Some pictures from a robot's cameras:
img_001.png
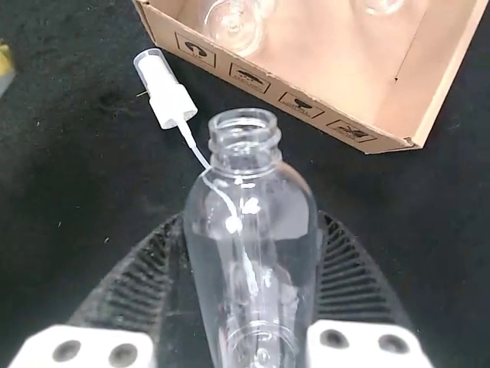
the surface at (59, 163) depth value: 8.3 in.
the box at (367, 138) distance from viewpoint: 7.5 in.
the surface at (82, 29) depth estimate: 8.4 in.
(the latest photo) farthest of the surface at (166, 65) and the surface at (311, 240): The surface at (166, 65).
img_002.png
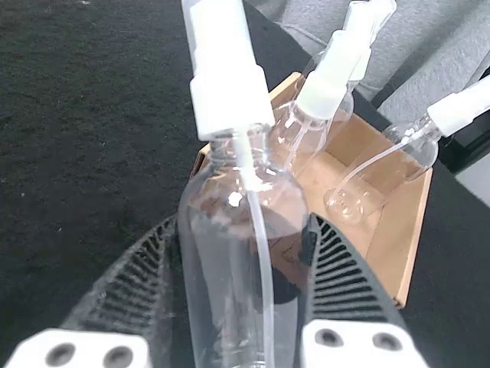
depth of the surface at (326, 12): 25.0 in.
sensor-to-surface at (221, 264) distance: 4.8 in.
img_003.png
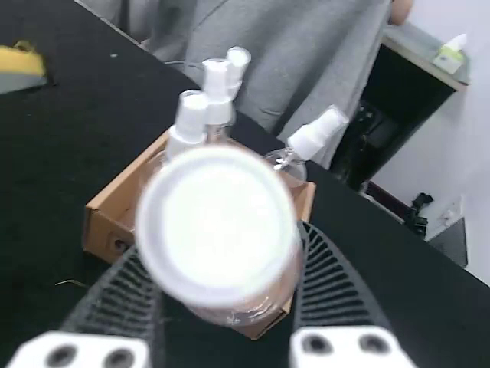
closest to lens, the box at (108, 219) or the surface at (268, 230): The surface at (268, 230).
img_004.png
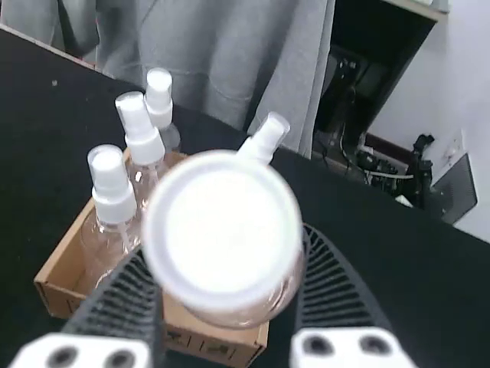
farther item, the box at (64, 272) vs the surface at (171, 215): The box at (64, 272).
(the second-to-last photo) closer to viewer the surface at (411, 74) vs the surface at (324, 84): The surface at (324, 84).
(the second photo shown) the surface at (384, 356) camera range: 3.0 in.
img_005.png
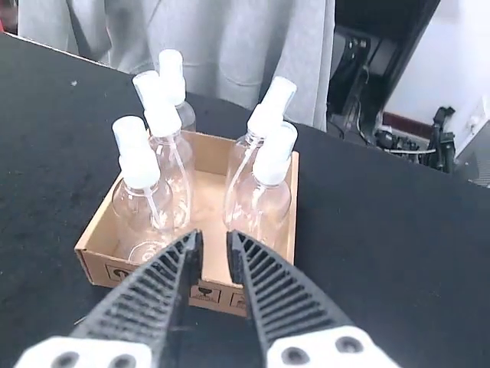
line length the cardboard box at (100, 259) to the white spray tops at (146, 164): 3.4 in.
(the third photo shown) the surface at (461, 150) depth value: 55.1 in.
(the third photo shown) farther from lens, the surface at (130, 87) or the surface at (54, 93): The surface at (130, 87).
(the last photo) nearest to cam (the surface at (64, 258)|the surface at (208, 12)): The surface at (64, 258).
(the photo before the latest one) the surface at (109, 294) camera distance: 3.8 in.
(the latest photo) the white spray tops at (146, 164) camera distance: 9.2 in.
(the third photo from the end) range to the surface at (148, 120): 16.6 in.
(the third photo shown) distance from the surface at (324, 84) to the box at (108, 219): 21.4 in.
